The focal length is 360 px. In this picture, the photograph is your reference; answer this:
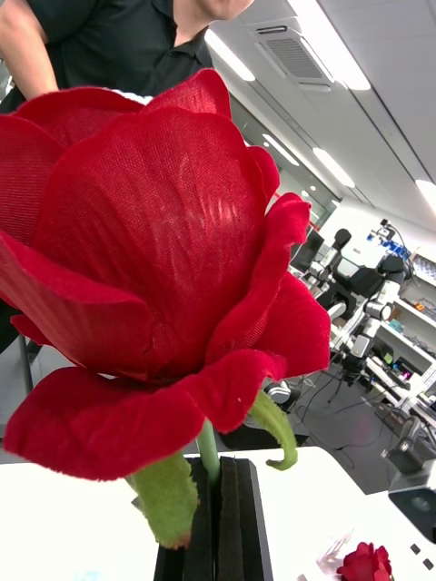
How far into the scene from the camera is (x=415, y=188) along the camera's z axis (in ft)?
16.732

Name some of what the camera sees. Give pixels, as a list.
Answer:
- red rose (155, 281)

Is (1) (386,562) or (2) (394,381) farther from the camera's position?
(2) (394,381)

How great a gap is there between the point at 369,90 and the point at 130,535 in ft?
14.574

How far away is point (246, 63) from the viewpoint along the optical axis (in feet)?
15.922

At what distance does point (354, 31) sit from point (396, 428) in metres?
4.383

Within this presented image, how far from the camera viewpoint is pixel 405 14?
2.656m

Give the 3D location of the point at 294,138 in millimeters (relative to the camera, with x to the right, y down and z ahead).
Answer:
(1341, -2602, 6047)

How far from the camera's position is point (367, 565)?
51.6cm

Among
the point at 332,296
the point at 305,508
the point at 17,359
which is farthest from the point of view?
the point at 332,296

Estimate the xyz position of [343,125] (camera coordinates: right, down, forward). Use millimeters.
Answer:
(1713, -2219, 4745)

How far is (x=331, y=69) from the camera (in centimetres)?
377.8

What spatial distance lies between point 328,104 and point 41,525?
5.171 metres

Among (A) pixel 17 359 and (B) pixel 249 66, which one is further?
(B) pixel 249 66

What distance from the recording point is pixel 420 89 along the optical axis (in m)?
3.268

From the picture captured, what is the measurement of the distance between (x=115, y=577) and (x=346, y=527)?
364mm

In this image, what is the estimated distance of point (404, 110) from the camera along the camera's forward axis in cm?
369.4

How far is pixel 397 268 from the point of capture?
79.01 inches
